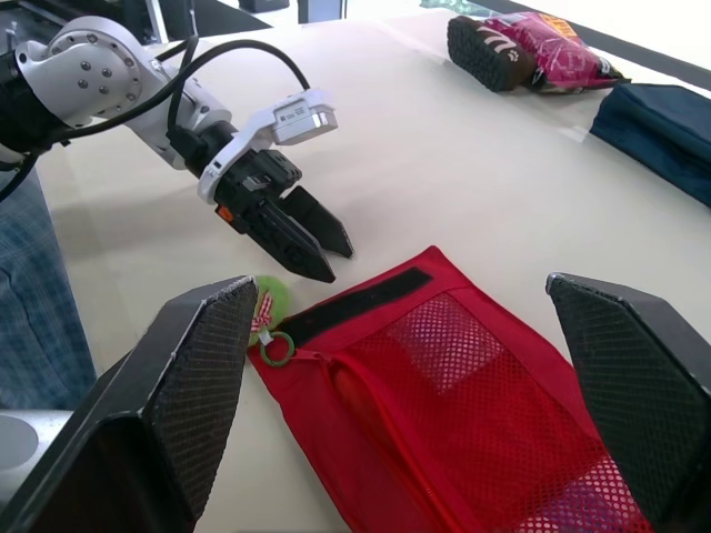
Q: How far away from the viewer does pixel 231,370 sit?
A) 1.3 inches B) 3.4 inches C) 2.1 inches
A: B
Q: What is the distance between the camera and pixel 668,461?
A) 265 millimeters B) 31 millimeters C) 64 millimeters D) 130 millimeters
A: C
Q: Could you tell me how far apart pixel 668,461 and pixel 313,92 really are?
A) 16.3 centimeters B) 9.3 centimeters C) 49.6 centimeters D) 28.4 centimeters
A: D
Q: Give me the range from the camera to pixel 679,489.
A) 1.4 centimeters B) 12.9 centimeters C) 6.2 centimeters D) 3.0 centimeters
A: C
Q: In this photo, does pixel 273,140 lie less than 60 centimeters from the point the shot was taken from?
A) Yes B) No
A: A
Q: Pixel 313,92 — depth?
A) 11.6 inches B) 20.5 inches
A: A
